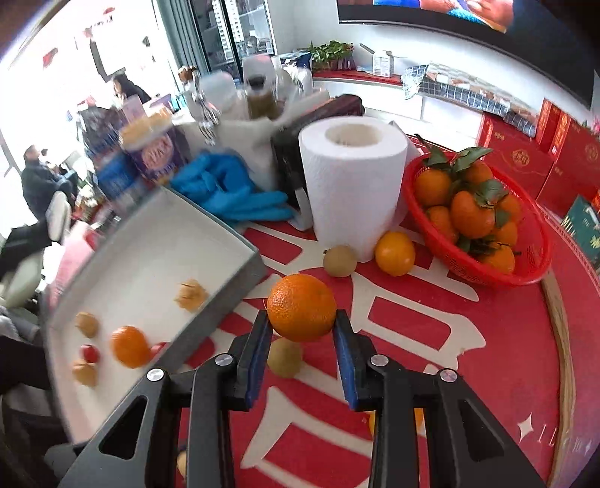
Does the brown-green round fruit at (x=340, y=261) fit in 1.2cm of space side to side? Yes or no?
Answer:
no
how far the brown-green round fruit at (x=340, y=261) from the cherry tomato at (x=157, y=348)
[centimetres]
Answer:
16.1
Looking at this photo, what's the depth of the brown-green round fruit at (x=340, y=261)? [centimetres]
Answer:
17.0
